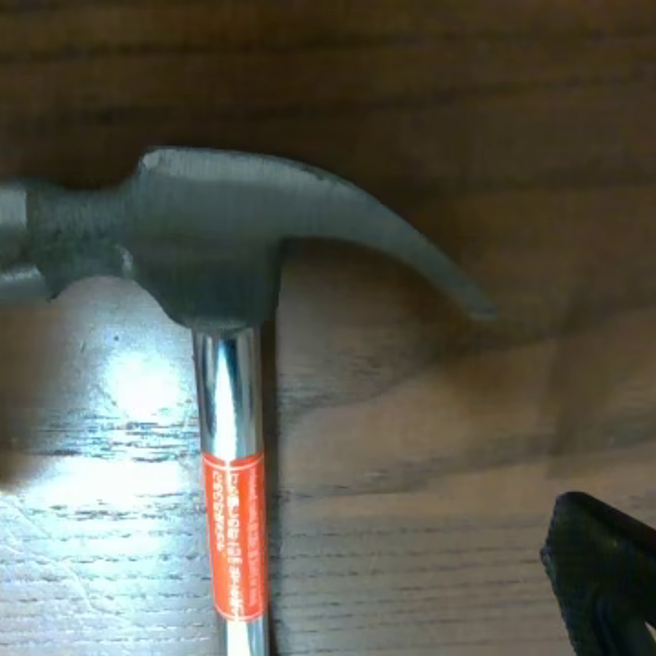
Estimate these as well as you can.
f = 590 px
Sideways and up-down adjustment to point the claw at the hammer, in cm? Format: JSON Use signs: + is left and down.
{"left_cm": 0.9, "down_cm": -5.2}
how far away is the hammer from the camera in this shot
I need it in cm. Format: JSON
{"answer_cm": 7.2}
